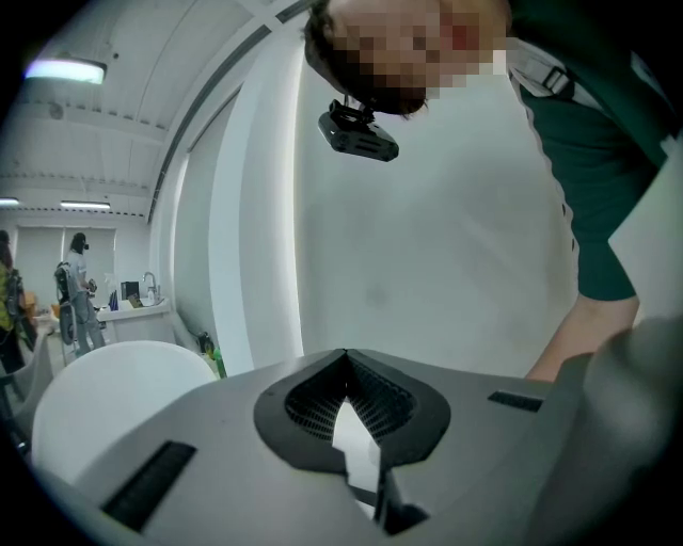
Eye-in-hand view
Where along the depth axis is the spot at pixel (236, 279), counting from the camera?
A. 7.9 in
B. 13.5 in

B

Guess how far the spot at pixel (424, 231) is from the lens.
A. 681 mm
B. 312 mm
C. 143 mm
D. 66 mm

B

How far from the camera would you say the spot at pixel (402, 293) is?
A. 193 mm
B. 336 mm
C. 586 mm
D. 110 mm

B

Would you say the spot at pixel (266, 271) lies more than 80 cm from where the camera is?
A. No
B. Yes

A

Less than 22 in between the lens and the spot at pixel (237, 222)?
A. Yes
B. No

A

